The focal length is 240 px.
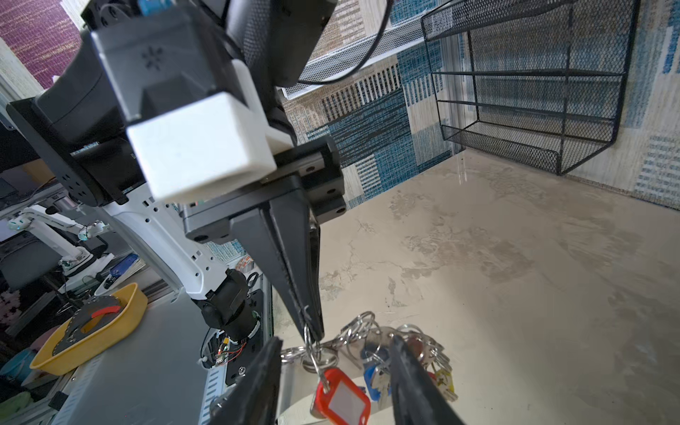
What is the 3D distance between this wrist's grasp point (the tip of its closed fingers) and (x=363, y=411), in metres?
0.087

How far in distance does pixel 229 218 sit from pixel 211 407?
0.444 m

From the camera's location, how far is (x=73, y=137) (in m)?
0.267

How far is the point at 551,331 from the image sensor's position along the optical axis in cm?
32.3

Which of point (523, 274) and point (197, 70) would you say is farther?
point (523, 274)

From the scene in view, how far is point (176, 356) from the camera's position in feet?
1.758

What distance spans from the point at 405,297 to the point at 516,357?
17.1 cm

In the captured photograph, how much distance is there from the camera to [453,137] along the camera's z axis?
0.710 metres

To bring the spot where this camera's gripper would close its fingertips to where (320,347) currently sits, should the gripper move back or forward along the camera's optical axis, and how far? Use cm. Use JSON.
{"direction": "forward", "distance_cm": 4.4}

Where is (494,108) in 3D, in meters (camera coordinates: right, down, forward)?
(0.429, -0.255, 0.646)

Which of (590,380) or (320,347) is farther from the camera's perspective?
(590,380)

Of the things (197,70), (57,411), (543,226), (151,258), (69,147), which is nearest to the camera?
(197,70)

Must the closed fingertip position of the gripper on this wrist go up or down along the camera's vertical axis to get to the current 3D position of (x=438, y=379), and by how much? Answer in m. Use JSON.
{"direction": "down", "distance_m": 0.054}

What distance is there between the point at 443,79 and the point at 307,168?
0.767m

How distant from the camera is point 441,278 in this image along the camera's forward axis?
44.8cm

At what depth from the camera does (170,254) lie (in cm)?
37.0

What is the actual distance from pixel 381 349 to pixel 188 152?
0.467ft

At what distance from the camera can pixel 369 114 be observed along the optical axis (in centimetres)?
72.6

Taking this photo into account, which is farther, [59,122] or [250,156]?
[59,122]

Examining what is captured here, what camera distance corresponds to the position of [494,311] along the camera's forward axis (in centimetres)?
36.9

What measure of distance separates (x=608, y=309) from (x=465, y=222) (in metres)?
0.250

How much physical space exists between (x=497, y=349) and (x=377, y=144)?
1.925 feet

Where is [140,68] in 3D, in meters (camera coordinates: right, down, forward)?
(-0.052, -0.035, 0.063)

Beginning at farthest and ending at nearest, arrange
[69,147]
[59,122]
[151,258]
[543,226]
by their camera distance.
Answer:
[543,226], [151,258], [69,147], [59,122]

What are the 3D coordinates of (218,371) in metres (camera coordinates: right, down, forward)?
(-0.229, 0.295, 0.466)

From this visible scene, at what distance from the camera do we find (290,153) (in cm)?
14.6

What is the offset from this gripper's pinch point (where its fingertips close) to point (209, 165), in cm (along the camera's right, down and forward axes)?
(-3.4, -6.2, -2.8)
